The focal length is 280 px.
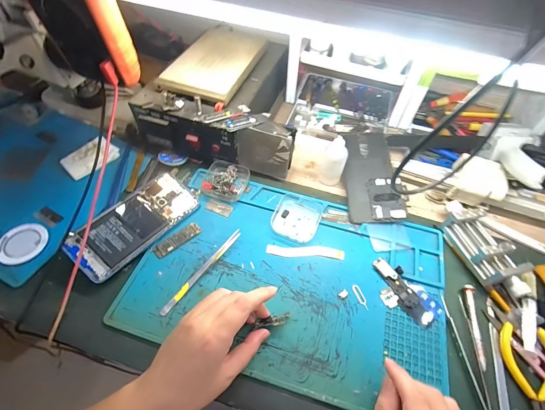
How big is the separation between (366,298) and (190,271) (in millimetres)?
221

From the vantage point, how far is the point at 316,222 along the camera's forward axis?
1.309ft

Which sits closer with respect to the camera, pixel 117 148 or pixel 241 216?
pixel 241 216

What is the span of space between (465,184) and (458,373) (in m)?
0.249

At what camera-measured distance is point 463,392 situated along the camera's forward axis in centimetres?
28.2

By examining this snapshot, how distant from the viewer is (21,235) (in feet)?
1.210

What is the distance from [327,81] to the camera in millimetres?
596

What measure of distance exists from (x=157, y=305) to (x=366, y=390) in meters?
0.246

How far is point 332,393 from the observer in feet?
0.920

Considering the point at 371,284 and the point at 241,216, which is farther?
the point at 241,216

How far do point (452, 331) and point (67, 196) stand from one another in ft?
1.747

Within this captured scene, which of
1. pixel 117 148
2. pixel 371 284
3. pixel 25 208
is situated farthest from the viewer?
pixel 117 148

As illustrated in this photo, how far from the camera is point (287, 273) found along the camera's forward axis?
1.179 feet

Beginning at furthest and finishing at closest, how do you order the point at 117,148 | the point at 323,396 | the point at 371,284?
the point at 117,148 > the point at 371,284 > the point at 323,396

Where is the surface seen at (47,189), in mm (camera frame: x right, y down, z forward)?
(-330, -22, 421)

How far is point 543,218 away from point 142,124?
1.965ft

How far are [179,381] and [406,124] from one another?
1.722ft

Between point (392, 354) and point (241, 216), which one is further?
point (241, 216)

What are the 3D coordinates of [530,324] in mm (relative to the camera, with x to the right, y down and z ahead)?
(297, 137, 315)

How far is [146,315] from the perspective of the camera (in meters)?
0.323

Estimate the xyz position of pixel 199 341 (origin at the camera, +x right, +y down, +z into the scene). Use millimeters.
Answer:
(-65, 121, 247)

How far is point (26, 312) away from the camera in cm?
31.4

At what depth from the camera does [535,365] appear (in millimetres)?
296
